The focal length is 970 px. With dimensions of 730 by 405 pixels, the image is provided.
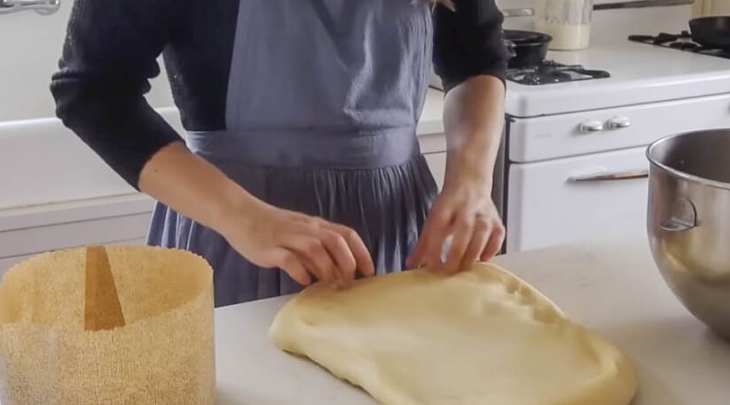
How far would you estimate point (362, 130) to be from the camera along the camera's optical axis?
958mm

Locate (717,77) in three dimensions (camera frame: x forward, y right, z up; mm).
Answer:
(1943, 705, 251)

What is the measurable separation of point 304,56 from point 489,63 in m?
0.25

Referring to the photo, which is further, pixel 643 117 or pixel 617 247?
pixel 643 117

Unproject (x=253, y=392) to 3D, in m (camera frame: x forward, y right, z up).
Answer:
(0.66, -0.08, -0.13)

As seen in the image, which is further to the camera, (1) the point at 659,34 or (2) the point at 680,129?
(1) the point at 659,34

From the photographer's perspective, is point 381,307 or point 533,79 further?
point 533,79

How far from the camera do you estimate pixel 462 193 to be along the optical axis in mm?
899

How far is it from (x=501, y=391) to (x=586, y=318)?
7.1 inches

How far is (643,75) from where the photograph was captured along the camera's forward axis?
1.94 m

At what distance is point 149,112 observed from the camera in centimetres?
87

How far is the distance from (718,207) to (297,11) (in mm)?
430

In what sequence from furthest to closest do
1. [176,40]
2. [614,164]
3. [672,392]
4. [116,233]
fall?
[614,164] → [116,233] → [176,40] → [672,392]

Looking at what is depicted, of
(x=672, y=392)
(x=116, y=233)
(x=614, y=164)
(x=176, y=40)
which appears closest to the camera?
(x=672, y=392)

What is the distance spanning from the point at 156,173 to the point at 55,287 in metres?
0.19

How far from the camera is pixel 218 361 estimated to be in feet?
2.32

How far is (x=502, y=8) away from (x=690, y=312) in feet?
5.29

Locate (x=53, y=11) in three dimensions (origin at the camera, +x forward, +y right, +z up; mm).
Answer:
(1854, -604, 370)

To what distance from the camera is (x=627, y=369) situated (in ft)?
2.16

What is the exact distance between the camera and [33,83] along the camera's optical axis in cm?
190

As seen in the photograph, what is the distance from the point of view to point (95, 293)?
2.15ft

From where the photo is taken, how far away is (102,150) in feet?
2.80

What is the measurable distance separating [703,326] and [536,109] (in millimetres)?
1028
